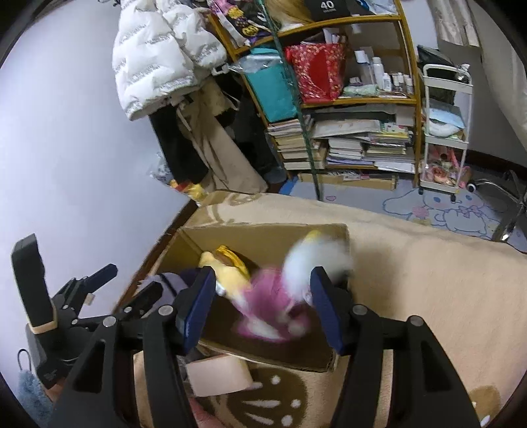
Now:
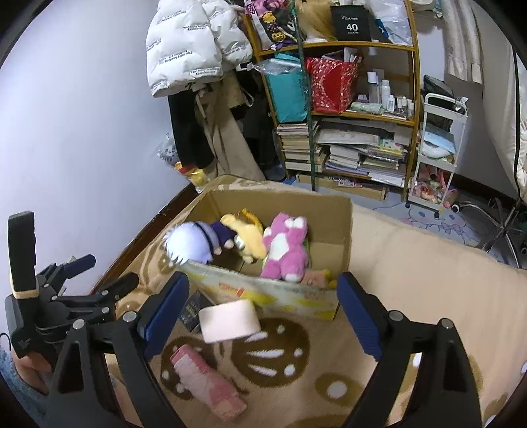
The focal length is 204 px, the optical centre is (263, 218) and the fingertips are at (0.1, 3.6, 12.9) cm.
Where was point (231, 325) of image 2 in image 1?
[220, 378]
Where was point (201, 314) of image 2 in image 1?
[189, 369]
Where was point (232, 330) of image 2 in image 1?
[222, 383]
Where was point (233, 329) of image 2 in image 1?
[224, 383]
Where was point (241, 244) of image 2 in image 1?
[221, 290]
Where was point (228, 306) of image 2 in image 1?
[215, 360]
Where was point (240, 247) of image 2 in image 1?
[221, 293]
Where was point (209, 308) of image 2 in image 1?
[196, 362]
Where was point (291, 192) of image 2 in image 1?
[270, 224]
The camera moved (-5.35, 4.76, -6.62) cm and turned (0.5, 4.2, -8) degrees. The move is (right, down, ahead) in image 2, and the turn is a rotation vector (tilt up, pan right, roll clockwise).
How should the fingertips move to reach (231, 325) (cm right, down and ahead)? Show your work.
Match in image 1: (220, 378)
Lens distortion: too large to triangulate
Depth by eye ≈ 24.3 cm
Right of the camera ≈ -4.3 cm
Down from the camera ≈ 14.3 cm
Offset = (right, down, depth) - fingertips = (-4.3, 14.3, 24.3) - (0.1, 3.6, 12.9) = (-4.4, 10.7, 11.4) cm
Would the fingertips close on that exact spot? no
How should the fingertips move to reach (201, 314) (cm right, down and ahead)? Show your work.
Match in image 1: (189, 369)
Lens distortion: too large to triangulate
Depth by eye ≈ 25.4 cm
Right of the camera ≈ -8.7 cm
Down from the camera ≈ 13.6 cm
Offset = (right, down, depth) - fingertips = (-8.7, 13.6, 25.4) - (0.1, 3.6, 12.9) = (-8.8, 10.0, 12.5) cm
Would the fingertips close on that exact spot? no
